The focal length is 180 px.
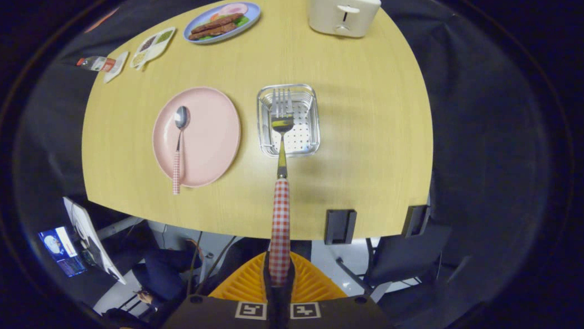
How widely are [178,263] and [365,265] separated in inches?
59.85

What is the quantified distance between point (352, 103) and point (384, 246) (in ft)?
2.317

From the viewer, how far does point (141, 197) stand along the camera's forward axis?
0.333m

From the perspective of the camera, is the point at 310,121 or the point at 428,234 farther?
the point at 428,234

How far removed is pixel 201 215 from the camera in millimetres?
332

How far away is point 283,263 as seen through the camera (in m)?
0.102

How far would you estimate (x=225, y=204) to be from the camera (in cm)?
32.7

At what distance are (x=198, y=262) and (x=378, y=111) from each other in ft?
5.535

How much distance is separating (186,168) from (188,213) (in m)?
0.115

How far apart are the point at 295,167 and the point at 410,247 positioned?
76.3 cm

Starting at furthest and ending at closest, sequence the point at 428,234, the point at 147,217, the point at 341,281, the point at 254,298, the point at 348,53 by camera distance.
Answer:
the point at 341,281, the point at 428,234, the point at 147,217, the point at 348,53, the point at 254,298

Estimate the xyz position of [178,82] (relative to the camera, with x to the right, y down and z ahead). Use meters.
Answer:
(-0.251, -0.218, 0.303)

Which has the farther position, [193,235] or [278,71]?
[193,235]

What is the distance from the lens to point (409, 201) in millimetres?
310

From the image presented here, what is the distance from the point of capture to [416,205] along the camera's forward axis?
302 millimetres

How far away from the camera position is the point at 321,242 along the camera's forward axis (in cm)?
121.9

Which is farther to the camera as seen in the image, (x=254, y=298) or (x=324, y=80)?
(x=324, y=80)

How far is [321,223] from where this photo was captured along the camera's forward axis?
1.060 feet

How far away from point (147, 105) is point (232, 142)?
0.278 metres

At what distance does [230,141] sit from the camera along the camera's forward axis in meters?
0.306

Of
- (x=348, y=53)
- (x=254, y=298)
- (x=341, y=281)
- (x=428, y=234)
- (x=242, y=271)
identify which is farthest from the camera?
(x=341, y=281)

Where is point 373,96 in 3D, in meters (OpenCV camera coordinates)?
(0.156, -0.152, 0.296)

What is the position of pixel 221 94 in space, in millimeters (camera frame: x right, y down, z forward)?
(-122, -145, 278)
